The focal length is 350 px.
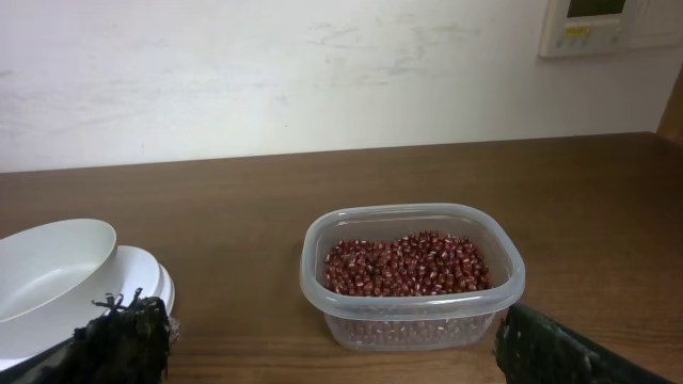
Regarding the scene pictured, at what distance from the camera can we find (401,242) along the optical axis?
314mm

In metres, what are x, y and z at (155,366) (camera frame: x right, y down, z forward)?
(-0.047, 0.045, 0.088)

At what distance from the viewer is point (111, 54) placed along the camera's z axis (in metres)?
0.541

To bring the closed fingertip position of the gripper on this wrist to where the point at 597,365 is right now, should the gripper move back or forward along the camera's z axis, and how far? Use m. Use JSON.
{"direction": "back", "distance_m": 0.033}

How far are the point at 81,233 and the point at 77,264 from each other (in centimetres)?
3.2

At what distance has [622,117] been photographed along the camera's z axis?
0.605m

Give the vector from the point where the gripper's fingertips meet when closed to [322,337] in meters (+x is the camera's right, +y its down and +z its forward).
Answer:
(-0.013, 0.087, 0.193)

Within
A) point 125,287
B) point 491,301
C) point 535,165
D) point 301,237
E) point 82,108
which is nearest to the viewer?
point 491,301

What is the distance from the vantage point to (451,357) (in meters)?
0.264

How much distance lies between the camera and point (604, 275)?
0.327 m

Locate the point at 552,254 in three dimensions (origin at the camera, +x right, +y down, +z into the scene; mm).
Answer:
(222, 65, 356)

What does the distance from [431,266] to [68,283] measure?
0.318 metres

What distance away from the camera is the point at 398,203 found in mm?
462

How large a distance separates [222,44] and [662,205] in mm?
637

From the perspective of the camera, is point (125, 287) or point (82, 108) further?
point (82, 108)

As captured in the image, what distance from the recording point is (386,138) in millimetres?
618

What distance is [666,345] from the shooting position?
10.32 inches

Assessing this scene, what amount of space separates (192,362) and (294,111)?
16.51 inches

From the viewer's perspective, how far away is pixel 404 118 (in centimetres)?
60.1

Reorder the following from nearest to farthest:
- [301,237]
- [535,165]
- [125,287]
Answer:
1. [125,287]
2. [301,237]
3. [535,165]

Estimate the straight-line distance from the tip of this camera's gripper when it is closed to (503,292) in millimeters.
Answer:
171

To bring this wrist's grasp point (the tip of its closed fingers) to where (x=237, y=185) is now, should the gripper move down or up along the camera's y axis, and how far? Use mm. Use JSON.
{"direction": "up", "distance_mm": 45}

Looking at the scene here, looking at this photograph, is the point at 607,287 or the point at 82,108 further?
the point at 82,108

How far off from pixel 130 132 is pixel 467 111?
23.21 inches

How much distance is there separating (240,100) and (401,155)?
0.943ft

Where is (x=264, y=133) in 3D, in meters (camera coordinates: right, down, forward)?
(-0.131, -0.101, 0.610)

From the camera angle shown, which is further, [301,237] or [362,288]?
[301,237]
